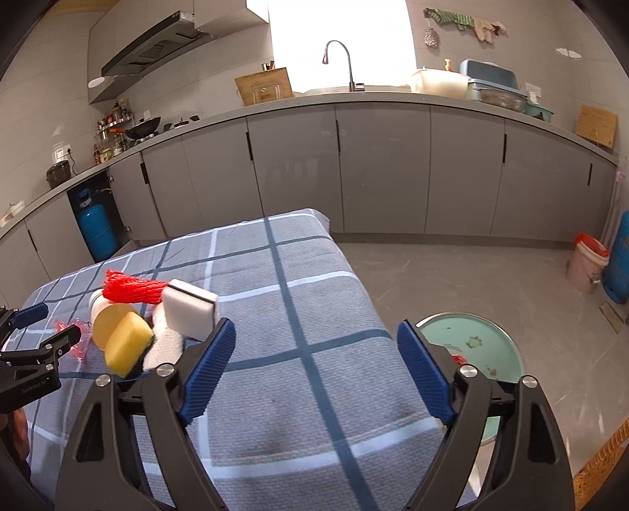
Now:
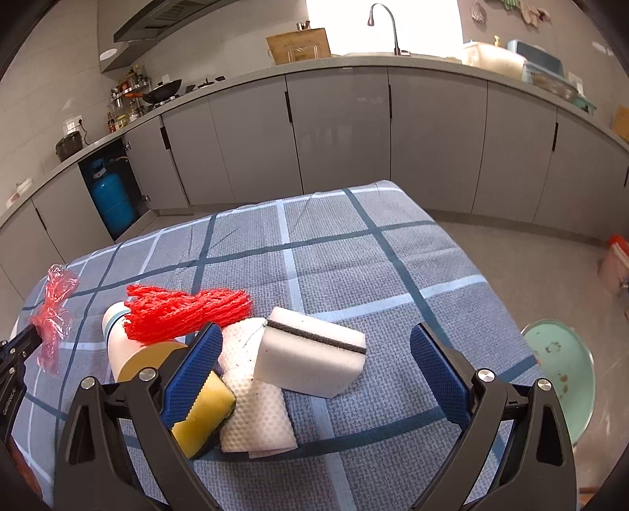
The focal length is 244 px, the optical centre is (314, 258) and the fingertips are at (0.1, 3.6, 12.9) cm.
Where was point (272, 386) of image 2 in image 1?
[175, 332]
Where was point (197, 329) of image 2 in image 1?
[141, 298]
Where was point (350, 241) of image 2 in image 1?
[252, 253]
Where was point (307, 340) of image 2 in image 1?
[185, 294]
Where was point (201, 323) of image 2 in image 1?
[144, 295]
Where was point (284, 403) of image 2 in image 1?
[181, 343]
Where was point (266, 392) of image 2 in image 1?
[171, 335]
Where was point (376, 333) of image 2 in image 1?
[247, 308]
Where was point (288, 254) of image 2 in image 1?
[210, 264]
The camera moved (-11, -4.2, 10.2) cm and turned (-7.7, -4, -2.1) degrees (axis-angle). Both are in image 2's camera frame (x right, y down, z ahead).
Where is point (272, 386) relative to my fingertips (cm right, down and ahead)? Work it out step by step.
Match in image 1: (175, 332)
Lens distortion: significant, but it mostly cancels in the depth
Without the rotation = (175, 332) rotated by (7.7, 4, 2.1) degrees = (198, 291)
Disparity in y = 291 - 386 = -95 px
Pixels from centre = 291 - 258 = 33 px
Depth = (focal length × move down - pixels from centre × move ahead) / disparity = (244 × (-4.2) - 33 × 10.2) / (-95) = (-1024.8 - 336.6) / (-95) = -1361.4 / (-95) = 14.3 cm
Right of the camera ≈ -2.8 cm
Down from the camera ≈ 8.5 cm
Offset = (right, down, depth) - fingertips = (-2.8, 8.5, 14.3) - (0.1, 3.6, 12.9) = (-2.9, 4.9, 1.4) cm
Between the fingers? no
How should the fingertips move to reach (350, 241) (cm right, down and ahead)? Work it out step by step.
Match in image 1: (252, 253)
Lens distortion: small
Without the rotation = (252, 253) rotated by (7.7, 4, 2.1) degrees = (270, 218)
Disparity in x = 270 - 350 = -80 px
Pixels from centre = 270 - 314 = -44 px
Depth = (focal length × move right - pixels from centre × move ahead) / disparity = (244 × (-11) - (-44) × 10.2) / (-80) = (-2684 - (-448.8)) / (-80) = -2235.2 / (-80) = 27.9 cm
Right of the camera = (x - centre x) × depth / focal length = (350 - 314) × 27.9 / 244 = 4.1 cm
Down from the camera = (y - centre y) × depth / focal length = (241 - 258) × 27.9 / 244 = -1.9 cm
Offset = (right, down, depth) - fingertips = (4.1, -1.9, 27.9) - (0.1, 3.6, 12.9) = (4.0, -5.5, 15.0) cm
Between the fingers? no
